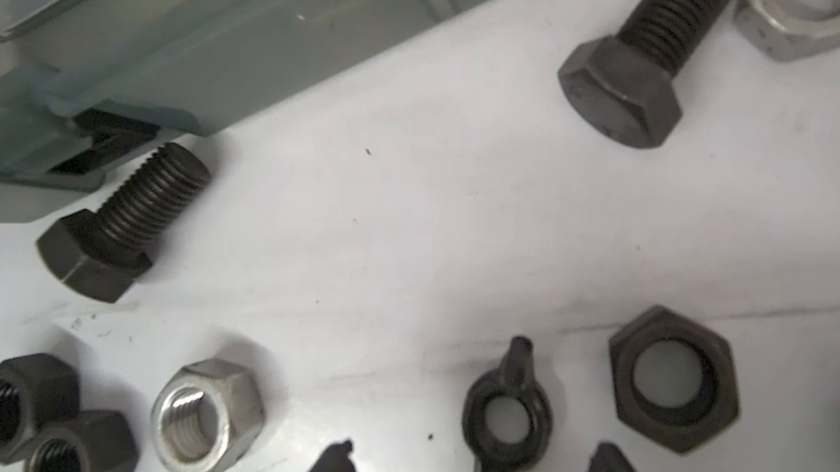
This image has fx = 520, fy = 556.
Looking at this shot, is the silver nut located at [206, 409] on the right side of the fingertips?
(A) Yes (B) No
(B)
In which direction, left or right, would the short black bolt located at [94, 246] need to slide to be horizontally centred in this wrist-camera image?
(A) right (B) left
(A)
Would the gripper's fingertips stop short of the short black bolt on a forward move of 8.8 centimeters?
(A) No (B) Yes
(A)
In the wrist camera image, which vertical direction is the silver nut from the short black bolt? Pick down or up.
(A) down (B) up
(A)
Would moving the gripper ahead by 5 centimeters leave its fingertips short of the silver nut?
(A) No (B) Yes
(A)
